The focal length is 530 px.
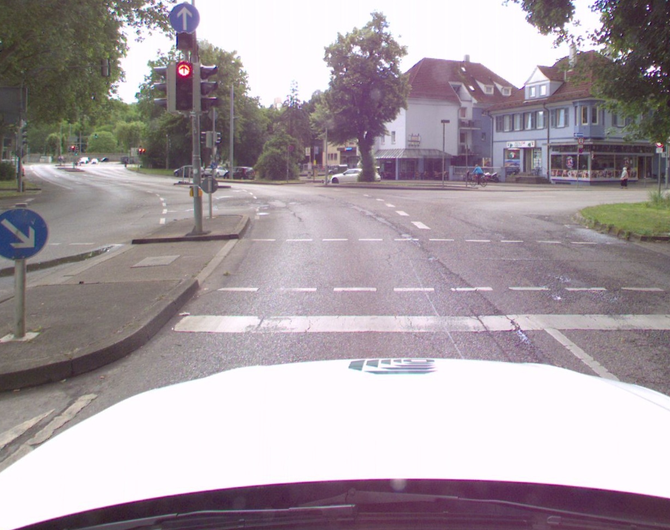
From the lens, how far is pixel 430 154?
55796 mm

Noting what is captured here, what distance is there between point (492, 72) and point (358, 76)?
3722 centimetres

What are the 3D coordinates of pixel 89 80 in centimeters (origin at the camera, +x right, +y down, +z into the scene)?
(-1606, -1197, 3465)

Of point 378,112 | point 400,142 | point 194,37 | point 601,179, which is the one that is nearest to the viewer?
point 194,37

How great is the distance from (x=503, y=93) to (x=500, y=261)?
188 ft

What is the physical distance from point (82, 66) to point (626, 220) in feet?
101

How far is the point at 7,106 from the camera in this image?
87.9ft

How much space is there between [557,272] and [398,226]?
5500mm

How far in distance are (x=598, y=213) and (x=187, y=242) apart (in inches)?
464

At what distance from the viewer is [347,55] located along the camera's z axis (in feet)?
112

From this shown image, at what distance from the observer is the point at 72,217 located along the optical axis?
1661cm

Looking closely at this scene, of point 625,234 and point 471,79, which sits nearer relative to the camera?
point 625,234

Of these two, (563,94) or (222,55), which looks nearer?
(563,94)

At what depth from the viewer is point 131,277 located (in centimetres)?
735

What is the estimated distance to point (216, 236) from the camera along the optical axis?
420 inches

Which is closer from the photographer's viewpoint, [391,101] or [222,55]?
[391,101]

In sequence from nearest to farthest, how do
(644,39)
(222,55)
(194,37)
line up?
(194,37) < (644,39) < (222,55)

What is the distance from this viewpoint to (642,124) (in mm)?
13123

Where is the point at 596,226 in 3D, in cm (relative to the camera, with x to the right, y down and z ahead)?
(633, -88, 1227)

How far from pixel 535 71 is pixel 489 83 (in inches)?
492

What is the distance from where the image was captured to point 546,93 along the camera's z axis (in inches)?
1746

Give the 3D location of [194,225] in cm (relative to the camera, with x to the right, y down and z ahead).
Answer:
(-317, -95, 1250)

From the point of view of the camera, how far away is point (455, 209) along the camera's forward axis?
17.3m
